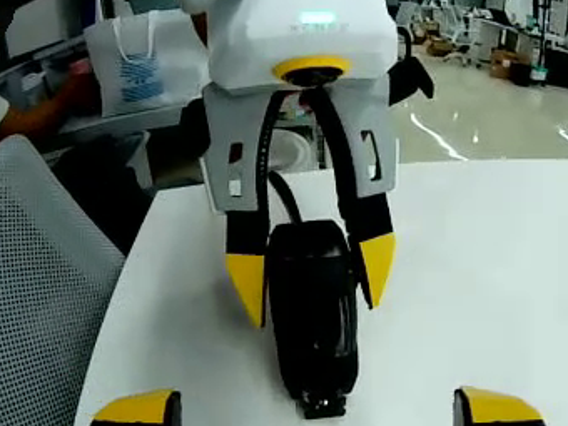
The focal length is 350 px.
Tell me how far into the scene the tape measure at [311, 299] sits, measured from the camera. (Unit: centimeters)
16.6 centimeters.
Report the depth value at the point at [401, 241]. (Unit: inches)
11.7 inches.
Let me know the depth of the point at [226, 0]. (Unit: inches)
4.5 inches.
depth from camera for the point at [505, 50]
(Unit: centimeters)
355.9 centimeters.
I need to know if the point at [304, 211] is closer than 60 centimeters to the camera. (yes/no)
Yes.
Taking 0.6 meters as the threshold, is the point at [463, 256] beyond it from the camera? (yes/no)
No.
